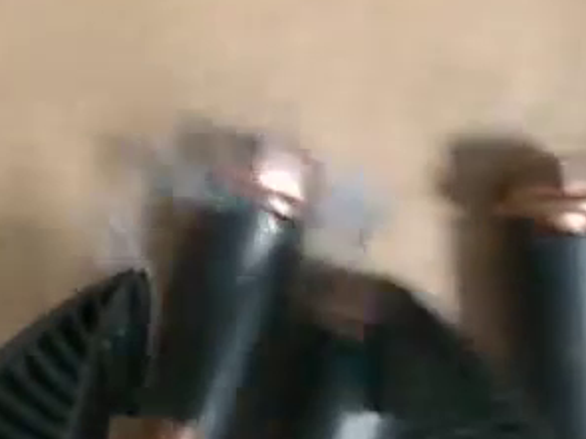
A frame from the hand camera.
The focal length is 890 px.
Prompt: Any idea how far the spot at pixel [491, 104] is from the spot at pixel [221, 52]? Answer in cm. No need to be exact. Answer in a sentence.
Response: The distance from the spot at pixel [491, 104] to the spot at pixel [221, 52] is 5 cm.

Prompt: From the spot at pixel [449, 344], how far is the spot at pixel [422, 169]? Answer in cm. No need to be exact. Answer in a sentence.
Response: A string stretched from the spot at pixel [449, 344] to the spot at pixel [422, 169] would measure 4 cm.

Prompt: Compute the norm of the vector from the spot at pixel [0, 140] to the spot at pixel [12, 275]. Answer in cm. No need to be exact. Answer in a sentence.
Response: The vector from the spot at pixel [0, 140] to the spot at pixel [12, 275] has a length of 2 cm.

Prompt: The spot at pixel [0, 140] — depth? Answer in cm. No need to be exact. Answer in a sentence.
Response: The camera is separated from the spot at pixel [0, 140] by 15 cm.

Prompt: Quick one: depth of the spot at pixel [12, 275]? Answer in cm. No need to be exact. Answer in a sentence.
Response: From the look of it, the spot at pixel [12, 275] is 15 cm from the camera.

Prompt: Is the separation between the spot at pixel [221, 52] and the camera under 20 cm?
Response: yep

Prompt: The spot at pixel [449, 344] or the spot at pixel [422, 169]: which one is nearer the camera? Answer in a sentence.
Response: Looking at the spot at pixel [449, 344] and the spot at pixel [422, 169], what sits nearer the lens is the spot at pixel [449, 344].

